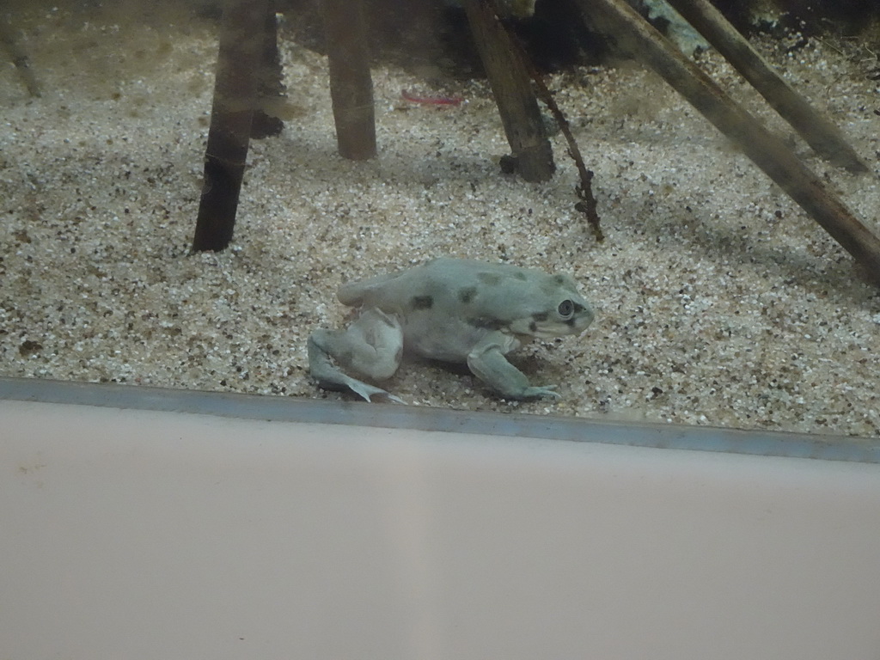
which farther the pale gray frog near <448, 324> vs the spot at pixel <870, 559>	The pale gray frog near <448, 324>.
which farther the spot at pixel <848, 153> vs the spot at pixel <505, 551>	The spot at pixel <848, 153>.
est. distance the pale gray frog near <448, 324> to the spot at pixel <505, 551>	9 cm.
point-to-point distance the spot at pixel <870, 559>–the spot at pixel <848, 153>	18 cm.
viewer distance to the spot at pixel <849, 61>	36 cm.
